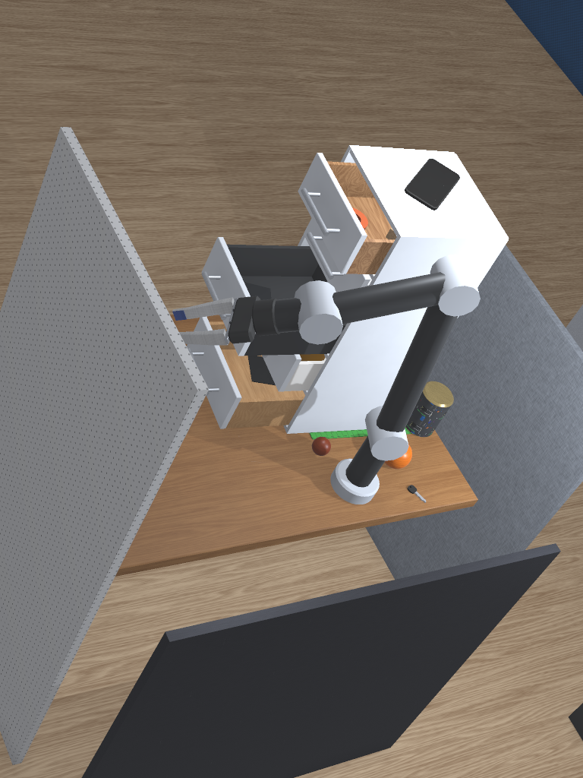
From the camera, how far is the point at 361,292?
92.89 inches

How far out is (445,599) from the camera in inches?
106.14

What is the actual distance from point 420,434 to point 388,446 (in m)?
0.327

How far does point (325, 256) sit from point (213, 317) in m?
0.420

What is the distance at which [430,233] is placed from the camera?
99.48 inches

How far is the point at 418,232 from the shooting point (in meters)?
2.515

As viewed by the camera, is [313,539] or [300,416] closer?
[300,416]

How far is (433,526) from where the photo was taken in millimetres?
3536

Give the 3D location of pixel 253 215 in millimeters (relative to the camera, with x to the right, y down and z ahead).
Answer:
(-126, -570, 4527)

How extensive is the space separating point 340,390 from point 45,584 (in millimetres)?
702

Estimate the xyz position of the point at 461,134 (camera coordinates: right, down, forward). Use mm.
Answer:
(665, -991, 5373)

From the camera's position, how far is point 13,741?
9.561ft

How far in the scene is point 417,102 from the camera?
5413 millimetres

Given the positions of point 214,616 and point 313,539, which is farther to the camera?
point 313,539

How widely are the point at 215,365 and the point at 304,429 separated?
239mm

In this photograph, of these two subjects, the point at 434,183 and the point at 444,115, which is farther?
the point at 444,115

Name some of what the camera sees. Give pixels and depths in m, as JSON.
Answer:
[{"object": "ball", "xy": [321, 446], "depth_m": 2.828}]

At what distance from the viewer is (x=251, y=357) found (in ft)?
9.692
